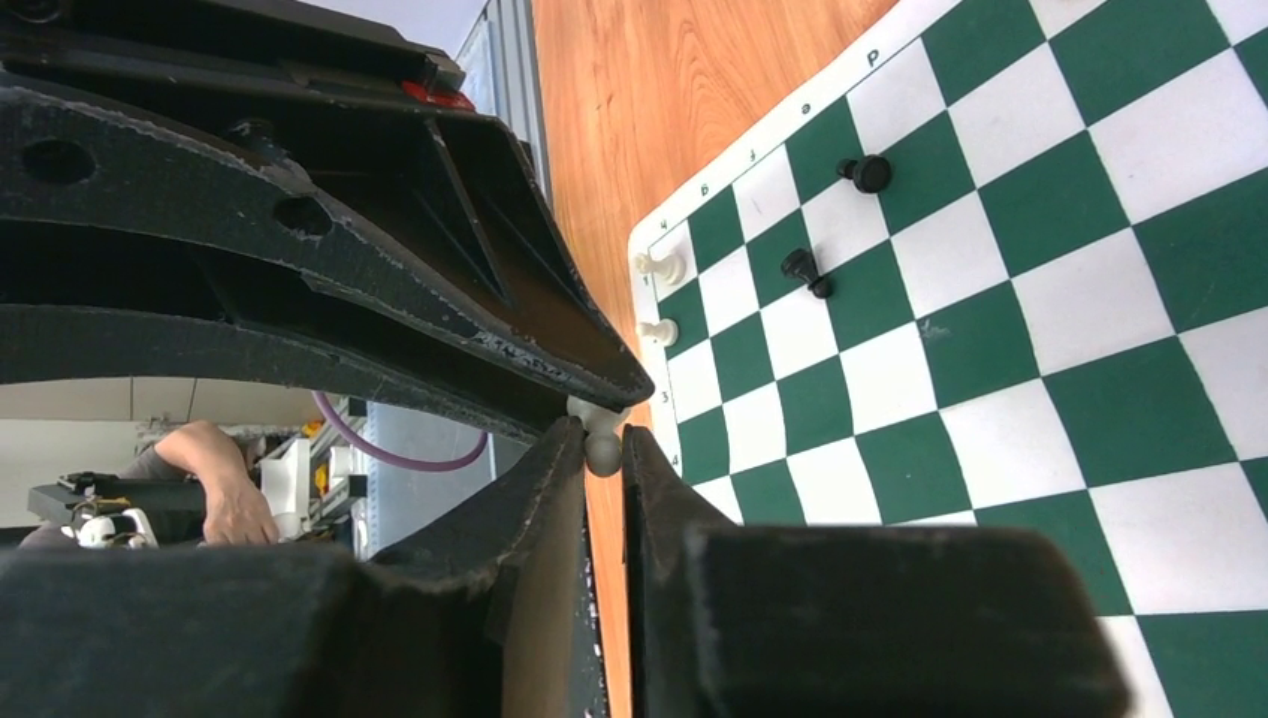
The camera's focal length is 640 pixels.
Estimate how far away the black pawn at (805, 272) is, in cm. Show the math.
Real size ≈ 2.5 cm
Opposite edges: (788, 255), (828, 295)
Size in the image = sqrt((828 - 788)^2 + (295 - 255)^2) = 57 px
Distance = focal length * real size / size in the image = 640 * 2.5 / 57 = 28.1 cm
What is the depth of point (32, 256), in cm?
11.0
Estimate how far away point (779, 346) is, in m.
0.30
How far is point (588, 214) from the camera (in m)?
0.46
